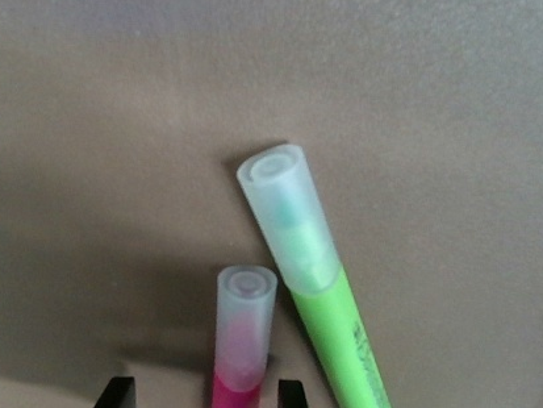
- hey which is further back, point (447, 382) or point (505, 65)
= point (447, 382)
- What is the true 3D distance from point (505, 65) to point (335, 217), in centimeters? Leave out the unit.
= 5
- What's the distance from my viewpoint to point (492, 274), in centimeters? Leave out the unit.
= 15
- Estimate depth: point (531, 357). I need it in centimeters. Leave out the unit.
= 17
